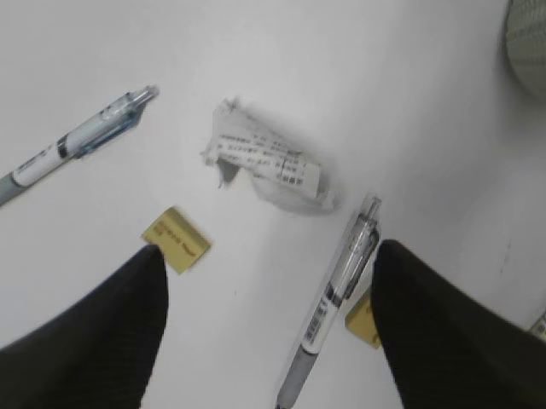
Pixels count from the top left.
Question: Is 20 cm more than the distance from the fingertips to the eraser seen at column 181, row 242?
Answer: Yep.

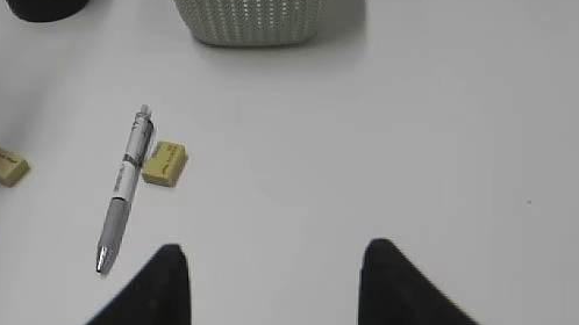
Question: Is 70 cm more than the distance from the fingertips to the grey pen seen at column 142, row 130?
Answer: Yep.

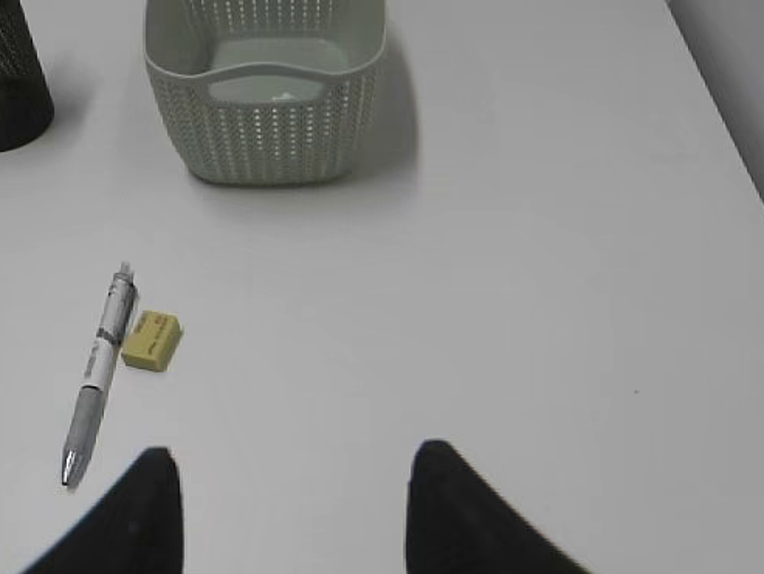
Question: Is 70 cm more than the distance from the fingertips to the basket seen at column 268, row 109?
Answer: Yep.

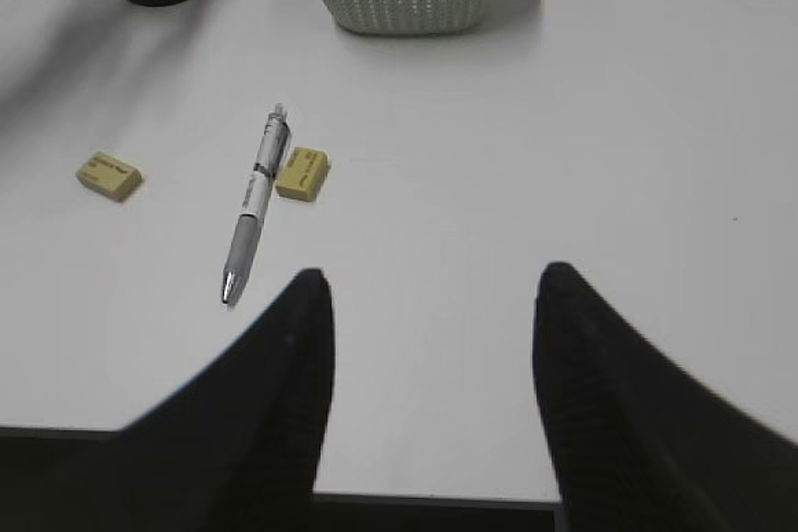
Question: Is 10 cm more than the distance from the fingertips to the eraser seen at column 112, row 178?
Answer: Nope.

